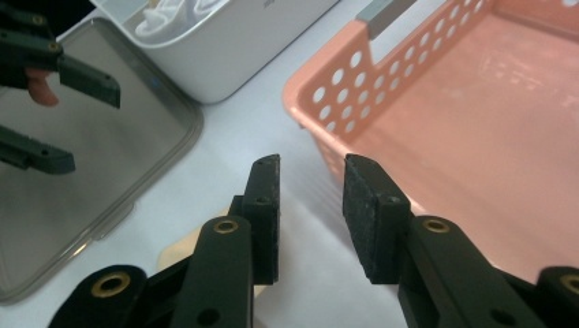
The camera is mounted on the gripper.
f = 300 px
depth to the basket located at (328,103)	17.2 cm
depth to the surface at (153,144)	27.5 cm
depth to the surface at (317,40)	28.1 cm
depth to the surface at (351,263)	18.5 cm
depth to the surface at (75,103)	33.8 cm
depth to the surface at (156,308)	6.1 cm
